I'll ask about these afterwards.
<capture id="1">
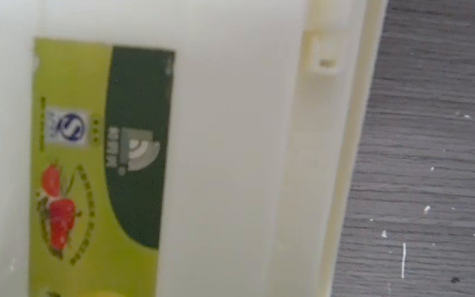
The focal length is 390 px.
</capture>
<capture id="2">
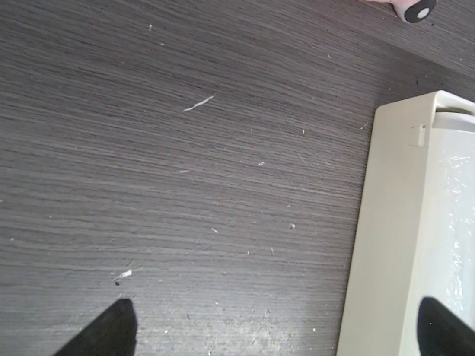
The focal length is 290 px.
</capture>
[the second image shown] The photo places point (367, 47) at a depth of 23.4 centimetres.
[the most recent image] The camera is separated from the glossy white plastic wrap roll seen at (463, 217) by 19.8 centimetres.
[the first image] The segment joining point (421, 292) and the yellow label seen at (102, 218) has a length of 17.1 centimetres.
